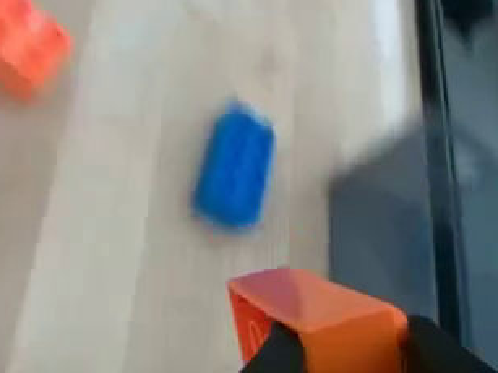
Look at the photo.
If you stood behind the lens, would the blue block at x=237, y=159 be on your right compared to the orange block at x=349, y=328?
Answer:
no
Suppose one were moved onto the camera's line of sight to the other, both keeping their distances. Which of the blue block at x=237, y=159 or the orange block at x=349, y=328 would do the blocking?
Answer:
the orange block
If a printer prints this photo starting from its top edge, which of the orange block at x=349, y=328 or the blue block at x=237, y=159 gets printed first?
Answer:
the blue block
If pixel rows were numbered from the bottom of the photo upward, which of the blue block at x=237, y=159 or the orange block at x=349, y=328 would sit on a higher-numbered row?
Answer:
the blue block
